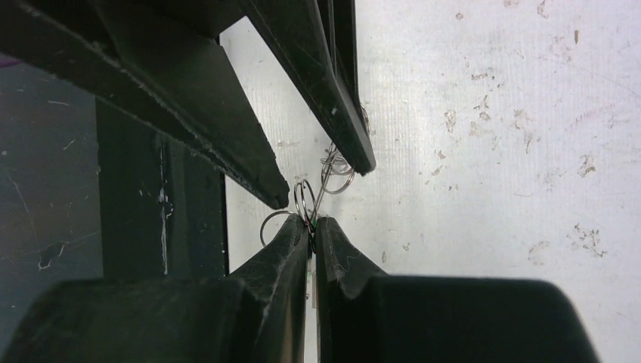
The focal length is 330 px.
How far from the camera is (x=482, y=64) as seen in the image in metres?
0.314

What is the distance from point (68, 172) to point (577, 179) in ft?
1.692

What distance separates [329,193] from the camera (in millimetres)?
326

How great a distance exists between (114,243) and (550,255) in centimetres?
43.9

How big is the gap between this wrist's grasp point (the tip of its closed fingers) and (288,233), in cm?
3.3

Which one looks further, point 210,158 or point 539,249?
point 539,249

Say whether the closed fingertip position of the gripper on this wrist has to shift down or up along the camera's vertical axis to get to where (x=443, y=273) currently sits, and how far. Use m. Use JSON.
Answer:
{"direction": "down", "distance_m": 0.072}

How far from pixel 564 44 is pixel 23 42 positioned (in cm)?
39.3

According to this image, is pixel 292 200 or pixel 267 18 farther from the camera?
pixel 292 200

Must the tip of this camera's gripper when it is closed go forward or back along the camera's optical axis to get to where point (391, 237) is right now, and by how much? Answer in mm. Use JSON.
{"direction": "forward", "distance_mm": 173}

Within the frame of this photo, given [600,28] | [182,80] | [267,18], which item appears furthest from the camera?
[600,28]

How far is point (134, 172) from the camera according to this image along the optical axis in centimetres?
34.2

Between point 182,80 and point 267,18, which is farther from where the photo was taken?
point 182,80

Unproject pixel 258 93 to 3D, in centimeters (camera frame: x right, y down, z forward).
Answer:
(-6.0, -8.8, 33.2)

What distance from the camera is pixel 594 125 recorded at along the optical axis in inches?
12.04

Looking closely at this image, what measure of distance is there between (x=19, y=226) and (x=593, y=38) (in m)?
0.616

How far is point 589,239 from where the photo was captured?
30.7cm

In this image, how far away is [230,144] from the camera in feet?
0.360

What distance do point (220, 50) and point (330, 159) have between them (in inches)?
7.91

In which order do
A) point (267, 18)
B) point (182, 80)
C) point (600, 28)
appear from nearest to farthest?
1. point (267, 18)
2. point (182, 80)
3. point (600, 28)

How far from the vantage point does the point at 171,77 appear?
9.7cm

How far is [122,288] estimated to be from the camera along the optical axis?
33mm

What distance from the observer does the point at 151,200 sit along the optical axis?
34.1 centimetres

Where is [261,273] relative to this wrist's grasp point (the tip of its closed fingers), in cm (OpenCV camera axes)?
(-1.1, 0.5, -6.8)

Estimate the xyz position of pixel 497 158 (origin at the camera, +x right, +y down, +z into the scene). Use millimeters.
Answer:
(172, -21, 313)

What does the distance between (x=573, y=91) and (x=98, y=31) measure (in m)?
0.376

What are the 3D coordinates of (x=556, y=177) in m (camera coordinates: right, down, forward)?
(0.227, -0.003, 0.309)
